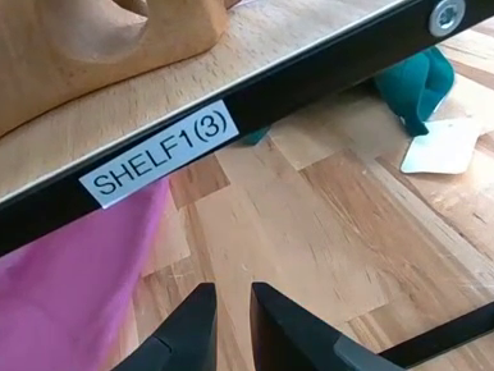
1. How far does the hand have to reach forward to get level with the small white tag located at [440, 150]? A rough figure will do.
~15 cm.
2. Where does the small white tag located at [440, 150] sit, left or right, with respect to the gripper?
Right.
